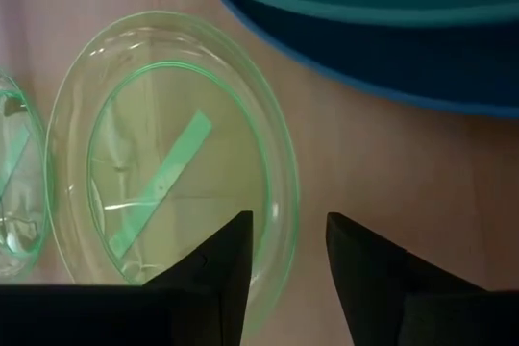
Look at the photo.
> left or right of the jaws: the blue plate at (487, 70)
right
